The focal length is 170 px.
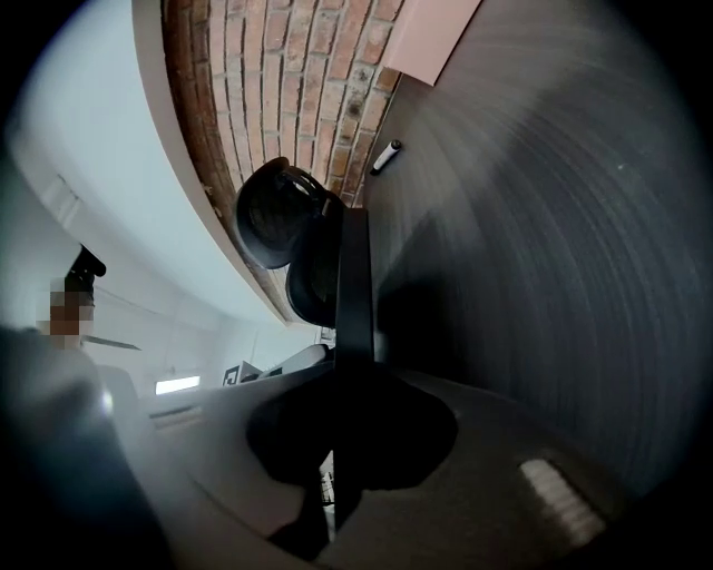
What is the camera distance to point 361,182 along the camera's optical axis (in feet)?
1.78

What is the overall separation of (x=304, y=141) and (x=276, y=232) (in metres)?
0.34

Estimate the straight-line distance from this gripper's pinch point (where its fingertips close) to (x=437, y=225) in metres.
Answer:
0.11

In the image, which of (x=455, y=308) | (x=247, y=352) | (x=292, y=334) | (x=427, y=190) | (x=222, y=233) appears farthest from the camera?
(x=292, y=334)

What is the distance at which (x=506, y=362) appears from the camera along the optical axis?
0.166ft

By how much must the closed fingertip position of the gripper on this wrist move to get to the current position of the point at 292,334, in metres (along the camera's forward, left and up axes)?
(3.032, 1.277, -1.036)

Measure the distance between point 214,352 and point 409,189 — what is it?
11.079 feet

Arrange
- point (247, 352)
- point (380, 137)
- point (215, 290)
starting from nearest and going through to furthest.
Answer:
point (380, 137)
point (215, 290)
point (247, 352)

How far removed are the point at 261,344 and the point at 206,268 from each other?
2.21 metres

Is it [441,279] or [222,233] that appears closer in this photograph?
[441,279]

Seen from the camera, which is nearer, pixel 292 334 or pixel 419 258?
pixel 419 258

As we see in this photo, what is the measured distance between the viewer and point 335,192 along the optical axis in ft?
1.93

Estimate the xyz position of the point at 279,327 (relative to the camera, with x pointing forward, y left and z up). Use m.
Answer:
(3.027, 1.509, -0.933)

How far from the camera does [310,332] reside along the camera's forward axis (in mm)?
3405

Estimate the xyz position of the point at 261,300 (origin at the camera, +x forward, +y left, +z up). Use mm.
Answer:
(1561, 965, -207)

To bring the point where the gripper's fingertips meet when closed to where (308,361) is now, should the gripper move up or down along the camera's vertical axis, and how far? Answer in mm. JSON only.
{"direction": "down", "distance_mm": 40}

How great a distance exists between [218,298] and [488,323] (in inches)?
92.60

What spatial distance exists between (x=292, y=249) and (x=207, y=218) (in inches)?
25.57

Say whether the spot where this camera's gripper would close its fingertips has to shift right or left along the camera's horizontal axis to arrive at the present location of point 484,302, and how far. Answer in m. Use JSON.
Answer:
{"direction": "right", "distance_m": 0.067}

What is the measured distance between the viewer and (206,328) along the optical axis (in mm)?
2156

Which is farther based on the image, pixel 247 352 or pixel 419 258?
pixel 247 352

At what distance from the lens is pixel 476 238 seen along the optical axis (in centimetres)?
7.8

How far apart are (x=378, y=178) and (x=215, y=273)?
1309mm

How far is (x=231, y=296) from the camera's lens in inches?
59.44

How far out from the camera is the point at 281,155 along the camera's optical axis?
0.46 m

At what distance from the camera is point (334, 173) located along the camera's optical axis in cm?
52.0

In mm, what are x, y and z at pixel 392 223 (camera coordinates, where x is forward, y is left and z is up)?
(210, -45, 73)
